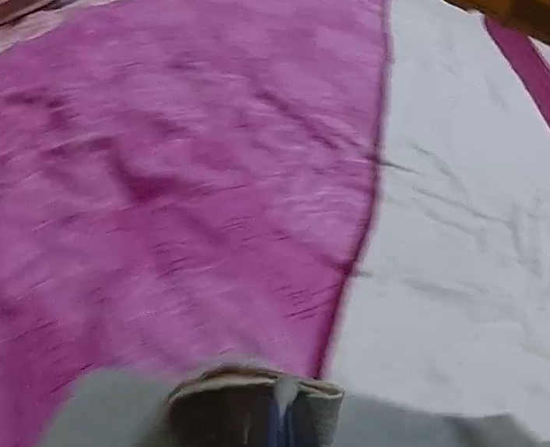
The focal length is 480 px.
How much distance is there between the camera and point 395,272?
32.0cm

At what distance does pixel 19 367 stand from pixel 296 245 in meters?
0.188

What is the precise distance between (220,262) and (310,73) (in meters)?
0.334

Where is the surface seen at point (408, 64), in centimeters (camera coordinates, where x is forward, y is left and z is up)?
(64.6, -19.1, 23.4)

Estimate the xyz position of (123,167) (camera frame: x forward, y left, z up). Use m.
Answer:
(0.313, 0.103, 0.040)

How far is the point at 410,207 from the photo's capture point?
0.387 metres

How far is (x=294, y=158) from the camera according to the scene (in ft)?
1.308

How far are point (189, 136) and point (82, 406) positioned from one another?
251mm

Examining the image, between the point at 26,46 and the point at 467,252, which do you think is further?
the point at 26,46

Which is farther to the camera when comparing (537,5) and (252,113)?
(537,5)

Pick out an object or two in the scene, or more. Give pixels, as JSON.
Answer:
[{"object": "leg cuff", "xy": [231, 389]}]

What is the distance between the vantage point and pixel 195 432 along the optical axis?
0.572 ft

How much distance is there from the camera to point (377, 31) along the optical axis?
2.416ft

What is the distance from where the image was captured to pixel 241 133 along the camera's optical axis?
0.405m

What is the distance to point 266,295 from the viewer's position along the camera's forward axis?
26.6cm

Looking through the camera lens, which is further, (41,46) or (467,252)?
(41,46)

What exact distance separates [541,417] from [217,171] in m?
0.283

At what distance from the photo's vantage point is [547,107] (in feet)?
2.432
